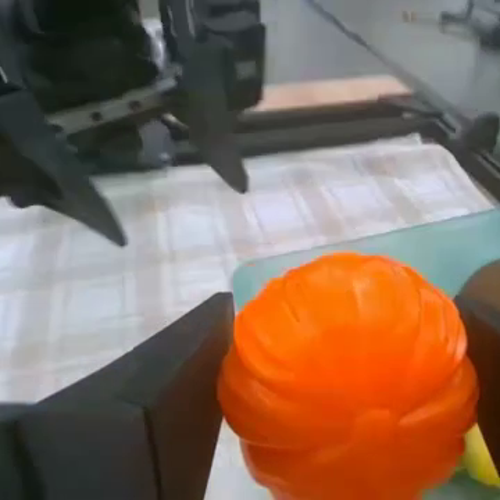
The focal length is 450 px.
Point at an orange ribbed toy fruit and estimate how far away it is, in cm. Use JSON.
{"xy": [347, 389], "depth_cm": 7.7}
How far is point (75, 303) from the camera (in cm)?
32.8
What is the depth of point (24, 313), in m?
0.32
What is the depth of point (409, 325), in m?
0.08
